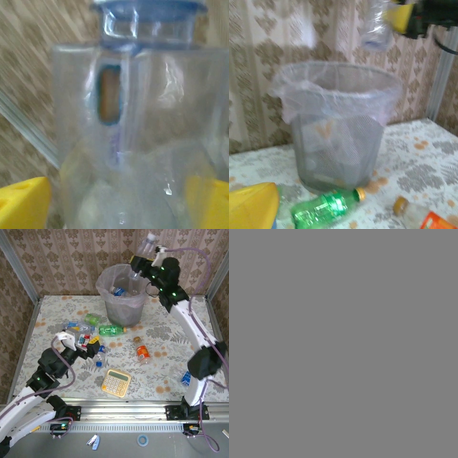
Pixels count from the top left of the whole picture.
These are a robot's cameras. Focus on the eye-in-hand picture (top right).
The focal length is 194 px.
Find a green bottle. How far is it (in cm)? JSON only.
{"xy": [321, 210], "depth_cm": 38.4}
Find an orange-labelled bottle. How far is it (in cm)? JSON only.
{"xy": [435, 225], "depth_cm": 35.5}
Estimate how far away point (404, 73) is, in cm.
80.0
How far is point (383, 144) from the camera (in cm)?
71.2
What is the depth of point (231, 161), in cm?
54.3
